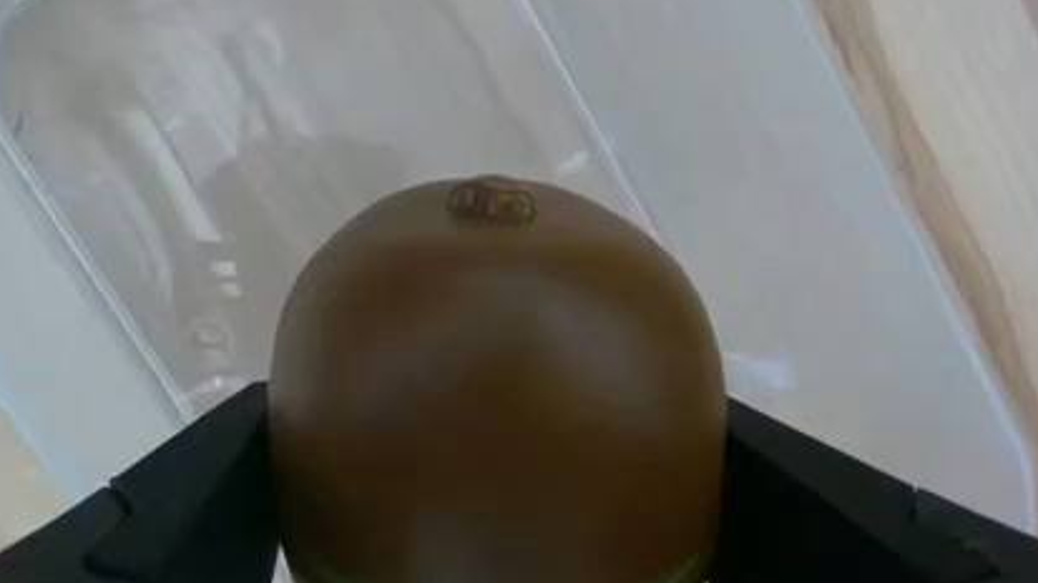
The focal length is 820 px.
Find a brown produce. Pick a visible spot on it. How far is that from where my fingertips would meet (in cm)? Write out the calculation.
Where the fingertips would meet: pixel (499, 432), depth ≈ 11.0 cm
Brown produce: pixel (498, 390), depth ≈ 7.9 cm
Forward = object depth − fingertip depth = 7.9 − 11.0 = -3.1 cm
Right of the fingertips ≈ -0.3 cm
Down from the fingertips ≈ -0.9 cm
Total distance = √(forward² + right² + down²) = √((-3.1)² + (-0.3)² + (-0.9)²) = 3.2 cm
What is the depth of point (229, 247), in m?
0.189
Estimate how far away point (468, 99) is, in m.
0.190
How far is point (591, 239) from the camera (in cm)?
8.6
